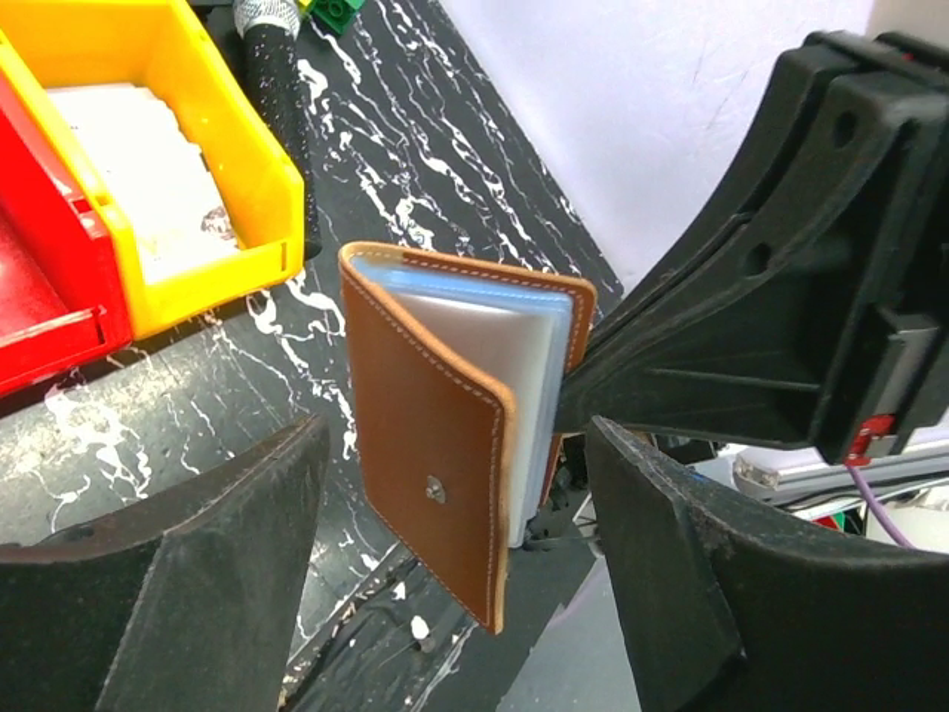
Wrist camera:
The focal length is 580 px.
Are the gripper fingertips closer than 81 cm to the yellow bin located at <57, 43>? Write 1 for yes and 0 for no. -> 1
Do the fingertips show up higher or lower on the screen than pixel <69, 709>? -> higher
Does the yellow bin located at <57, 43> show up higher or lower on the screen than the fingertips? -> higher
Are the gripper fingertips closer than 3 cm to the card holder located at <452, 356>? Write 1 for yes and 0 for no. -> 1
